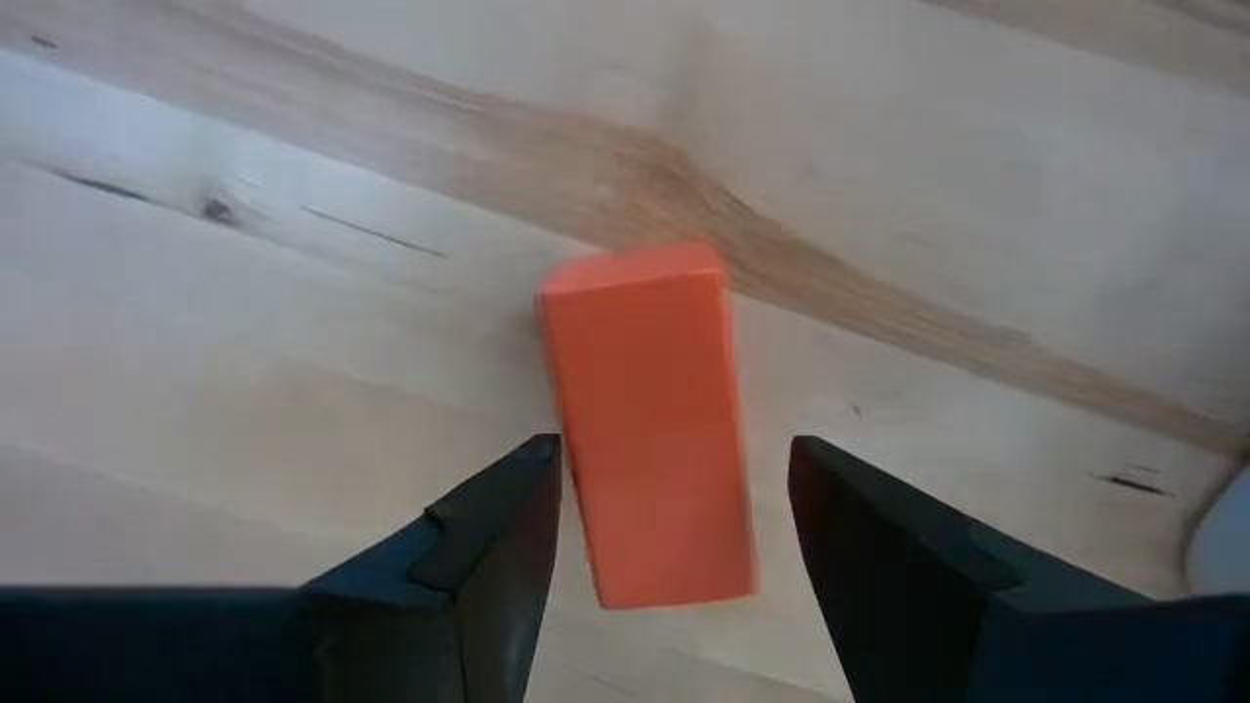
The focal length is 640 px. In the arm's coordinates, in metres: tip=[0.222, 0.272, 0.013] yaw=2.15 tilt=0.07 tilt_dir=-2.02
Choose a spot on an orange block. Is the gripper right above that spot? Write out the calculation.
Orange block: pixel (631, 305)
Where the gripper would land: (688, 467)
Offset right in the picture ≈ -0.010 m
Offset up in the picture ≈ 0.029 m
Picture right, in the arm's axes = (cos(yaw), sin(yaw)) = (cos(2.15), sin(2.15)) = (-0.547, 0.837)
Picture up, in the arm's axes = (-sin(yaw), cos(yaw)) = (-0.837, -0.547)
Move = offset right * picture right + offset up * picture up = -0.010 * (-0.547, 0.837) + 0.029 * (-0.837, -0.547) = (-0.019, -0.024) m
New position = tip + move = (0.222, 0.272) + (-0.019, -0.024) = (0.203, 0.248) m
Distance to move = sqrt((-0.019)^2 + (-0.024)^2) = 0.031 m
Lined up (within 0.02 m)? 0.031 >= 0.02, so no
